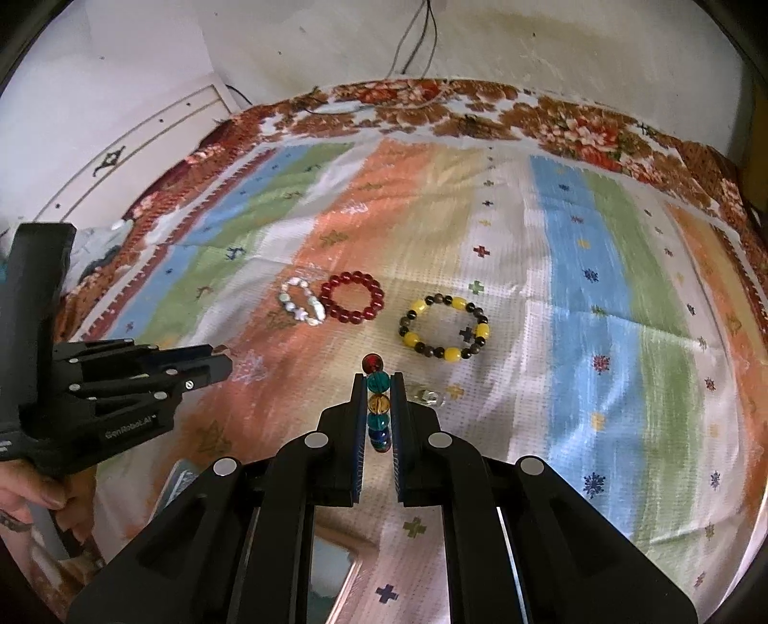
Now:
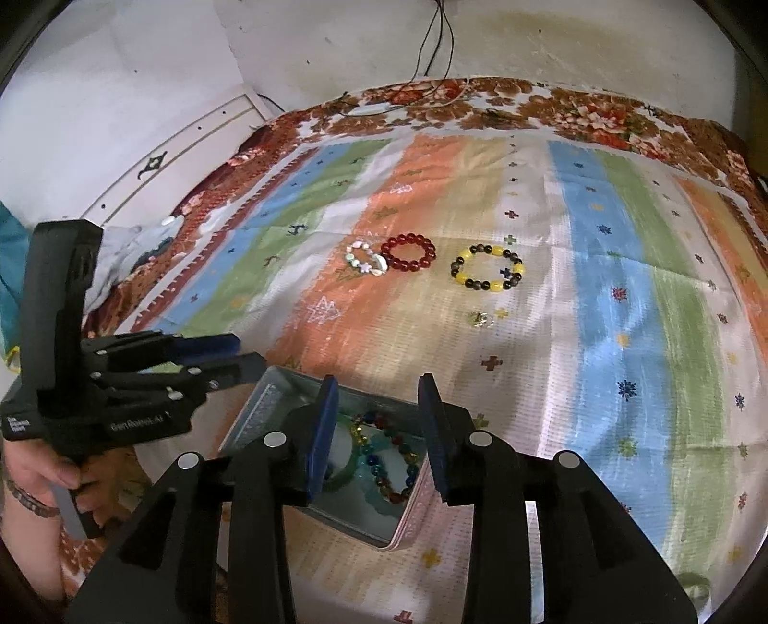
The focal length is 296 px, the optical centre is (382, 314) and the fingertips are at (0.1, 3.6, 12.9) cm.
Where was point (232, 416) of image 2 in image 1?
[159, 486]
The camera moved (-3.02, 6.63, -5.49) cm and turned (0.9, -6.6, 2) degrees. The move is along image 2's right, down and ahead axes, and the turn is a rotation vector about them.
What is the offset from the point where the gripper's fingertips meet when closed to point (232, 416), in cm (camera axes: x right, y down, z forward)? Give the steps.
Same point in image 1: (159, 486)
Lens distortion: too large to triangulate
Depth ≈ 26.5 cm
Right of the camera ≈ -15.6 cm
Down from the camera ≈ 10.6 cm
From the fingertips = (right, down, depth) - fingertips = (-15.6, 10.6, 26.5) - (0.1, 3.6, 12.9) = (-15.7, 7.0, 13.6) cm
Would closing now pinch that exact spot? no
